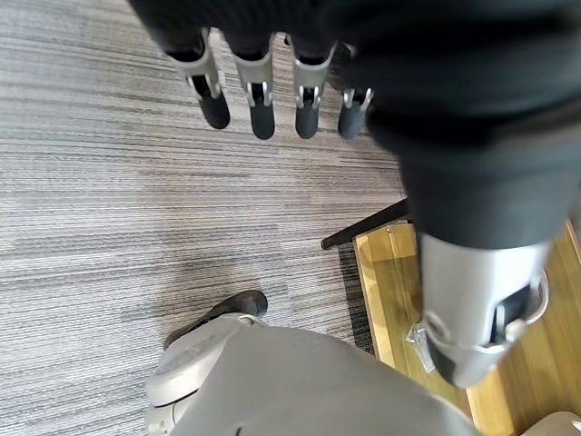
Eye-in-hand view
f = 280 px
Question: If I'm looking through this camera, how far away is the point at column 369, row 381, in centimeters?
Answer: About 13 cm.

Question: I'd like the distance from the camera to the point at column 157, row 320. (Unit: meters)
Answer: About 0.50 m.

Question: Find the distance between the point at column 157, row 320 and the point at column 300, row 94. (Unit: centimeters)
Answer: About 48 cm.

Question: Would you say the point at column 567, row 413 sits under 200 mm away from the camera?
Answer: Nope.

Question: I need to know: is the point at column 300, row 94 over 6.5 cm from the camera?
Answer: Yep.

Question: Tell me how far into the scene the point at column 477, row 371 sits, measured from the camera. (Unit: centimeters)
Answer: About 9 cm.

